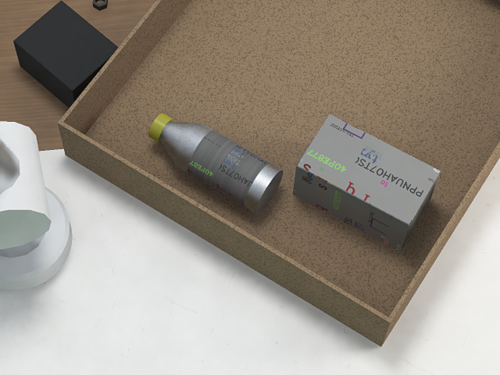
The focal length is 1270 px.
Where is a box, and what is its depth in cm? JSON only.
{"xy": [63, 52], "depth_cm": 137.7}
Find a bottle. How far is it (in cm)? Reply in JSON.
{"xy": [218, 162], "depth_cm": 132.7}
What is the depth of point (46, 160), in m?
1.384
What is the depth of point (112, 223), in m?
1.354
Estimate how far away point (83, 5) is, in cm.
146.9
